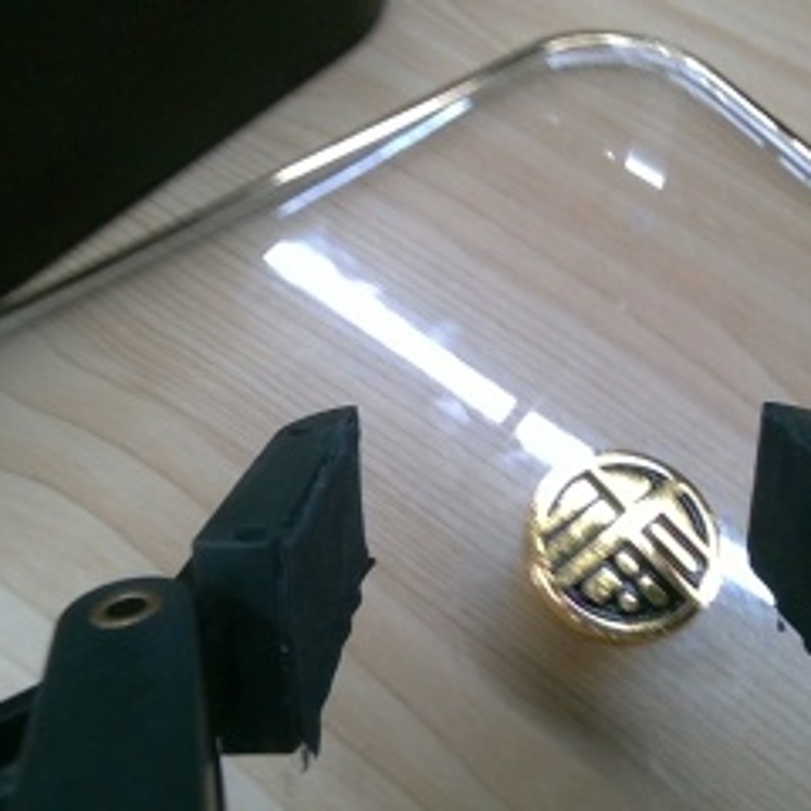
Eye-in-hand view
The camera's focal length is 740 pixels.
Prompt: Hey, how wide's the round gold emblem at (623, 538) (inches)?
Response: about 1.5 inches

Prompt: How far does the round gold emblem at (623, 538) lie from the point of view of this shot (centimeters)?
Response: about 14.8 centimeters

